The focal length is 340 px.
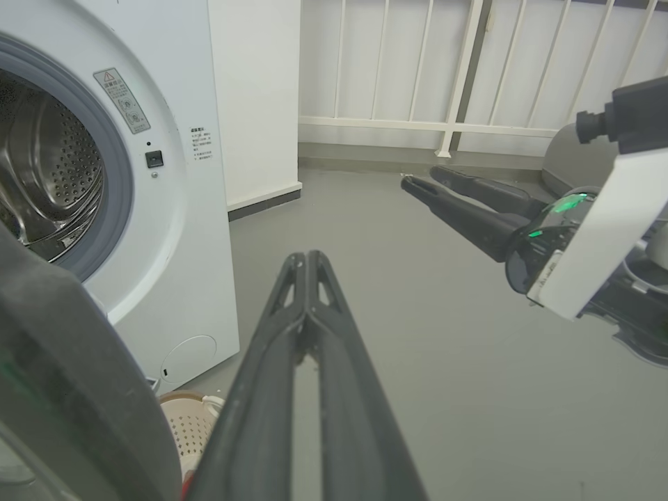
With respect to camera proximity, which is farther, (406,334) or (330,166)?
(330,166)

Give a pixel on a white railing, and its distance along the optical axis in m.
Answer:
[504, 77], 1.732 m

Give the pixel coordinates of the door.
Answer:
(10, 333)

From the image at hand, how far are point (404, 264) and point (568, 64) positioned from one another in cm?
140.4

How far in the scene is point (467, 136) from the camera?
6.377 ft

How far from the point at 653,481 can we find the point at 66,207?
1280mm

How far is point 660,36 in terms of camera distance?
1523mm

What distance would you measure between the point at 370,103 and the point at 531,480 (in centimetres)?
176.0

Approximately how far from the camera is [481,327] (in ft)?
3.01

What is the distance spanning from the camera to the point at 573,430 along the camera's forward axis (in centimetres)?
69.2

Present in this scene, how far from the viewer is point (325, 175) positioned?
1750 mm

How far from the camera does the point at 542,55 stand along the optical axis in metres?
1.65

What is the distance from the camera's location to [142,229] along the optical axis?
0.49 m

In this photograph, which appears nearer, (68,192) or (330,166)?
(68,192)

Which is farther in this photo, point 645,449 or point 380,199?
point 380,199

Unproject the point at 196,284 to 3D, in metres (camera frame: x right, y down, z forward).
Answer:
(-0.238, 0.058, 0.582)

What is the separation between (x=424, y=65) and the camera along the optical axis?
68.53 inches

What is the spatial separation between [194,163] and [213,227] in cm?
11.4

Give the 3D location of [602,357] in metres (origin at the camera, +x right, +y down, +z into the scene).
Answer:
(0.646, 0.258, 0.852)
